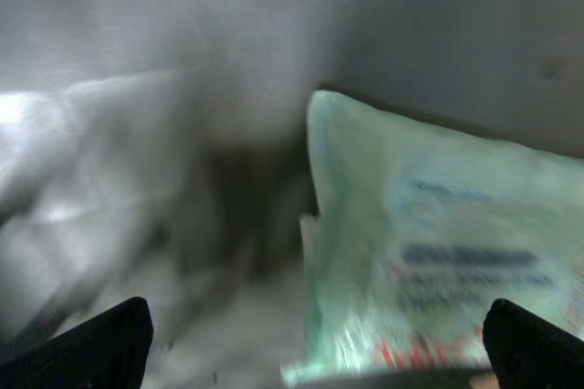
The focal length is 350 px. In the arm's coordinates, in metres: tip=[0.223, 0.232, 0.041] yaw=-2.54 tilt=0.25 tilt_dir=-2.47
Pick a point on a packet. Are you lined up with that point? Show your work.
Packet: pixel (469, 220)
Spot straight below the gripper: (310, 318)
Gap right in the picture ~ 0.042 m
Gap up in the picture ~ 0.027 m
Picture right, in the arm's axes = (cos(yaw), sin(yaw)) = (cos(-2.54), sin(-2.54)) = (-0.824, -0.566)
Picture up, in the arm's axes = (-sin(yaw), cos(yaw)) = (0.566, -0.824)
Move = gap right * picture right + gap up * picture up = 0.042 * (-0.824, -0.566) + 0.027 * (0.566, -0.824) = (-0.019, -0.046) m
New position = tip + move = (0.223, 0.232) + (-0.019, -0.046) = (0.204, 0.186) m
Distance to move = sqrt((-0.019)**2 + (-0.046)**2) = 0.050 m
Lined up (within 0.02 m)? 0.050 >= 0.02, so no
